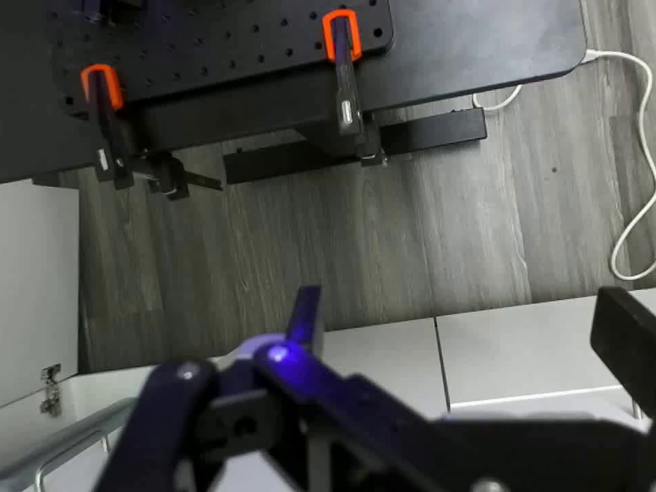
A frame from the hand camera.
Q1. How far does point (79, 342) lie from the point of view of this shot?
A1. 147.8 cm

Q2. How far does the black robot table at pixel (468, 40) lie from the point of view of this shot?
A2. 42.3 cm

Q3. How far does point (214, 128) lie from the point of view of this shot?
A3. 47.2 cm

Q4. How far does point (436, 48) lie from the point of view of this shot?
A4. 42.8 cm

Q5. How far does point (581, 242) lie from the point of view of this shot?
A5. 129.5 cm

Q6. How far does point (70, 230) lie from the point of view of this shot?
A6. 134.2 cm

